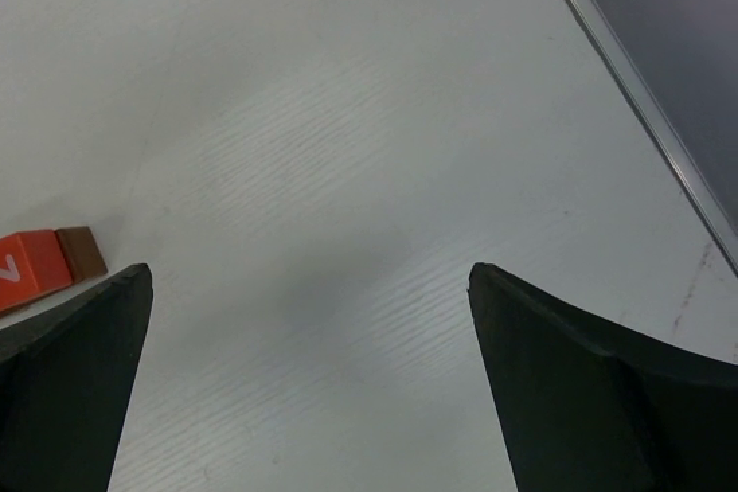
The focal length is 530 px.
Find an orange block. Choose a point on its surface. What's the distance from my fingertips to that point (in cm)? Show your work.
Where the fingertips would meet: pixel (313, 264), depth ≈ 14.9 cm
Orange block: pixel (22, 266), depth ≈ 23.3 cm
Forward = object depth − fingertip depth = 23.3 − 14.9 = 8.4 cm
Right of the fingertips ≈ -13.0 cm
Down from the fingertips ≈ 1.2 cm
Straight-line distance = √(forward² + right² + down²) = √(8.4² + (-13.0)² + 1.2²) = 15.5 cm
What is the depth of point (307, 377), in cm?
27.8
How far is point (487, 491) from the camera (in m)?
0.273
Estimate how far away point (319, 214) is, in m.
0.277
